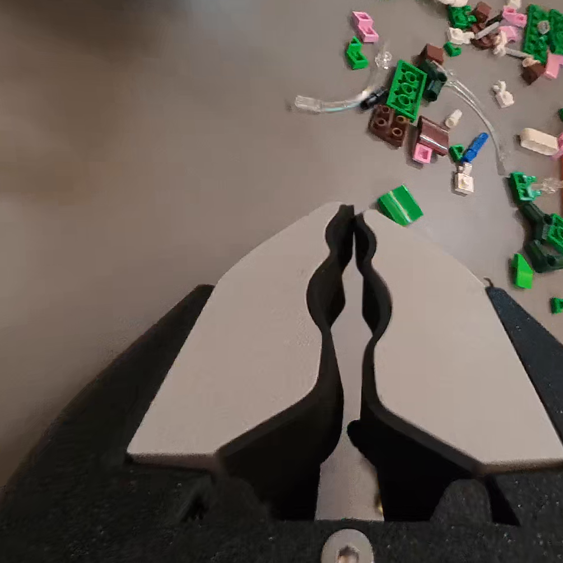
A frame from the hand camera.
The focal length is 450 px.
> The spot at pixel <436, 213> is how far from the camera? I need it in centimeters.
19.4 cm
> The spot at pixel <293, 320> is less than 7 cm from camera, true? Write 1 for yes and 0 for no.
0
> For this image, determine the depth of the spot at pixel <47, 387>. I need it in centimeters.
14.0 cm
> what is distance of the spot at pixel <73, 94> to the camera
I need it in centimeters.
16.6 cm
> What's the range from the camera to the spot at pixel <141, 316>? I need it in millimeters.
151 mm
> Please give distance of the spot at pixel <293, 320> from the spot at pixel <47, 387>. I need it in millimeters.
87 mm
